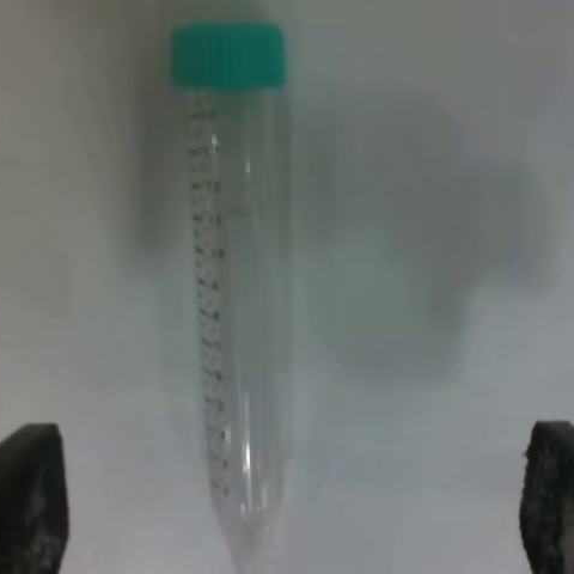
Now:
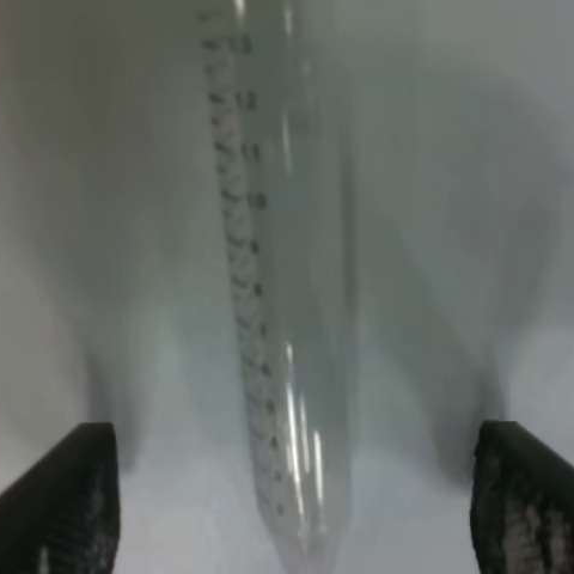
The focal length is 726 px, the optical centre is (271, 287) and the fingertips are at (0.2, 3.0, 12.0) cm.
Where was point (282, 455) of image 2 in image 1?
[229, 446]
